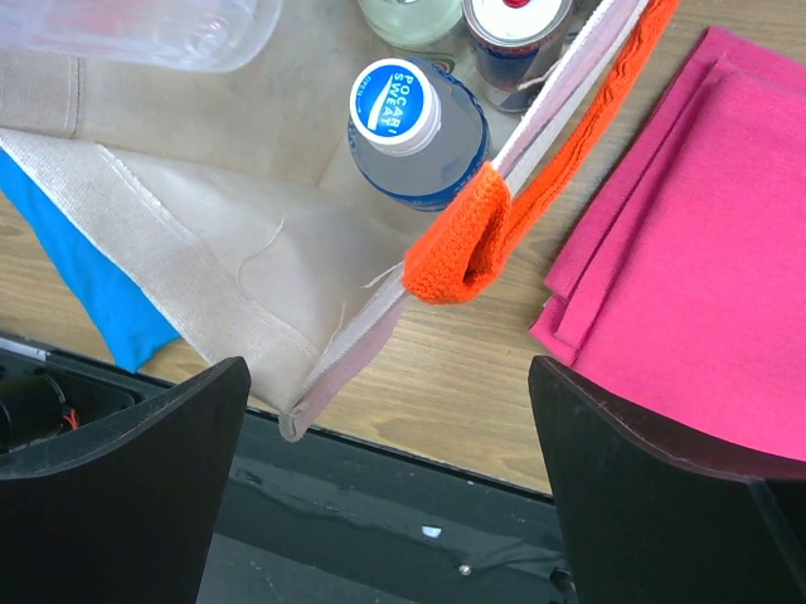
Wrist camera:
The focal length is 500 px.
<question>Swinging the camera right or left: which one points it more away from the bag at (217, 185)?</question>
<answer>Right.</answer>
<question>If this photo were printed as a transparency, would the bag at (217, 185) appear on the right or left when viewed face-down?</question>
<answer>Right.</answer>
